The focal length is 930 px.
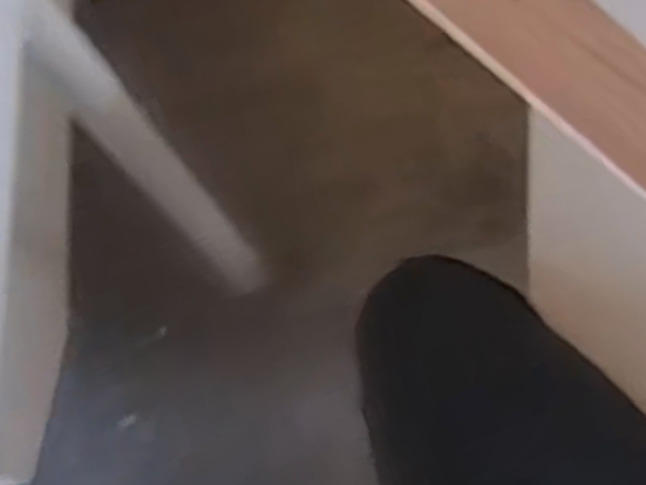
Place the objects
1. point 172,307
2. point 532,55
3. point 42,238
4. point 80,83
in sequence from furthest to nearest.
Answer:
point 172,307
point 42,238
point 80,83
point 532,55

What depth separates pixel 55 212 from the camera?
1356 mm

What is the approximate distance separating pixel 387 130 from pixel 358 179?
0.117 meters

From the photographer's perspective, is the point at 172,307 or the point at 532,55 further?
the point at 172,307

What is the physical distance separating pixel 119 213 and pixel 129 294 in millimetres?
122

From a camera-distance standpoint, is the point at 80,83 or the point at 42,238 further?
the point at 42,238

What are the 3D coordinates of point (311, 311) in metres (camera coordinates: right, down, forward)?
(-0.015, 0.110, 1.553)

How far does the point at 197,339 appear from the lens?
1500mm

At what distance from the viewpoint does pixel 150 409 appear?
146.2 centimetres

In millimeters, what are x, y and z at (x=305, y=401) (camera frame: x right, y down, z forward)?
(-24, 254, 1546)

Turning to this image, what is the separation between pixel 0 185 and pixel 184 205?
0.439 m

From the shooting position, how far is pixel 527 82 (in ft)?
1.551

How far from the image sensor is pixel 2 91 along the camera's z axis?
64.9cm

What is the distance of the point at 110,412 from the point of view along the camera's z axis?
4.698 feet

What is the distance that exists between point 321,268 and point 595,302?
1.030m

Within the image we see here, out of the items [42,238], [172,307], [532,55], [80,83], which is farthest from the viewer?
[172,307]

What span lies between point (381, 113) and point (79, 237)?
0.668 meters

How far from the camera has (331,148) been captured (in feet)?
6.232

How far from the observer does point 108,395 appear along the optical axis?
1.434 m

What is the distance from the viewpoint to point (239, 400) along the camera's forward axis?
4.995 feet

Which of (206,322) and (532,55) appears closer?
(532,55)

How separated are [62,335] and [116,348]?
0.422 feet

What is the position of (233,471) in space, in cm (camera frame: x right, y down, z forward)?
(-13.2, 35.2, 150.7)
